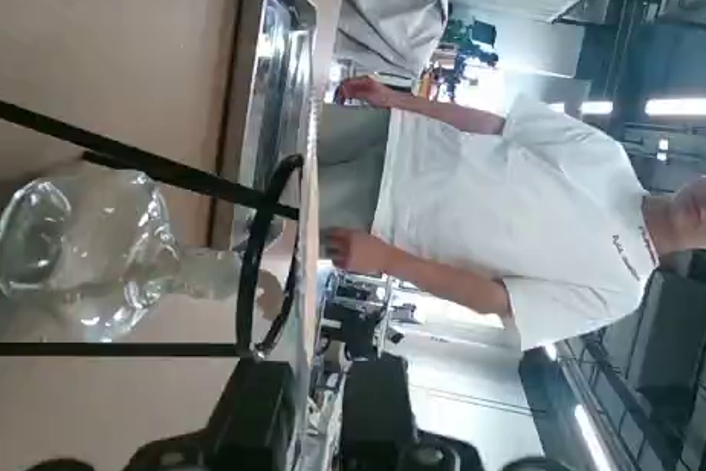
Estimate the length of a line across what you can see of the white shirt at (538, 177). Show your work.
Actual size: about 40.3 cm
Edges: (470, 268), (581, 122)
Size in pixels = sqrt((581 - 470)^2 + (268 - 122)^2) = 183 px
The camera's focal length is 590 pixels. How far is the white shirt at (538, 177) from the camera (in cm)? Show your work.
Depth = focal length * actual size / size in pixels = 590 * 40.3 / 183 = 129.9 cm
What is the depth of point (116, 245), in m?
0.253
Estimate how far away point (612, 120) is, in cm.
634.8
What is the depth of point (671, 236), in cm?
120.7
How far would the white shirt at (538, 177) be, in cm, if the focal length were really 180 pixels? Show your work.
Depth = focal length * actual size / size in pixels = 180 * 40.3 / 183 = 39.6 cm
